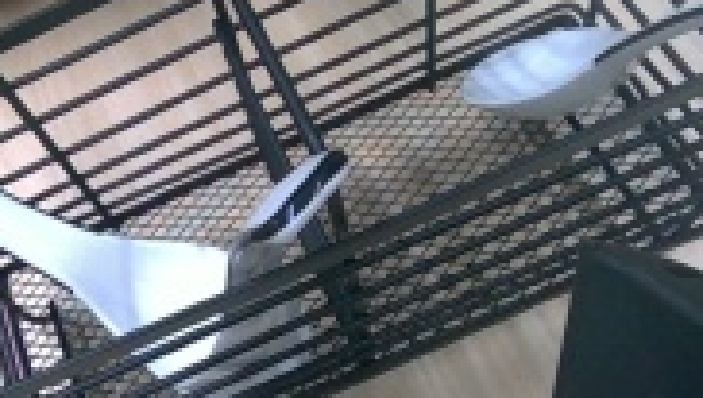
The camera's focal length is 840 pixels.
### Estimate the depth separation of pixel x=531, y=9 relative to pixel x=32, y=260. Give it in mm. Roughly is fine.
116 millimeters

### For this image, is pixel x=392, y=357 less than 100 millimeters away from the camera? (Y/N)
N

### i need the depth for pixel x=361, y=28
Give it in mm. Roughly is fine.
325 millimeters

### Determine the distance from pixel x=581, y=48 to pixel x=32, y=260. Give it in mm. Roughly is fine.
159 millimeters

### Need depth of pixel x=581, y=48 from the camera. Give it in mm. Roughly is fine.
248 millimeters

